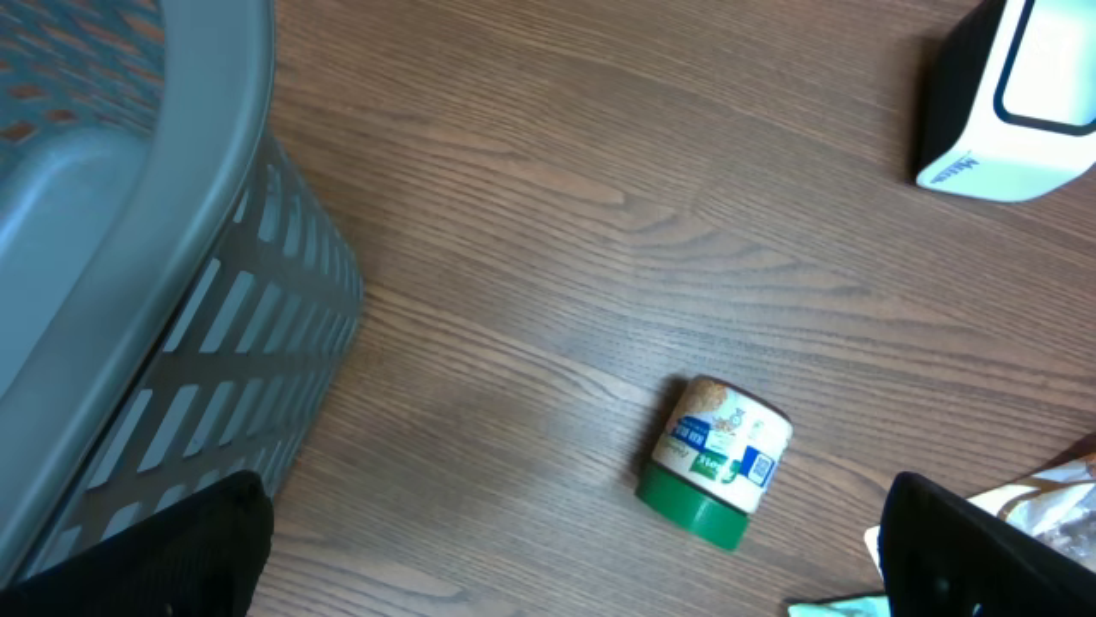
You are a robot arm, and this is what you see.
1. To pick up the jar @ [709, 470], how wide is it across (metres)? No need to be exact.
0.06
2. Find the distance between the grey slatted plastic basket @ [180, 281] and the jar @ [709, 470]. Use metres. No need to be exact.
0.27
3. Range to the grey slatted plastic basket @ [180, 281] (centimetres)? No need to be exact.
10
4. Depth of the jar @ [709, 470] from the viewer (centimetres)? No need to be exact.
31
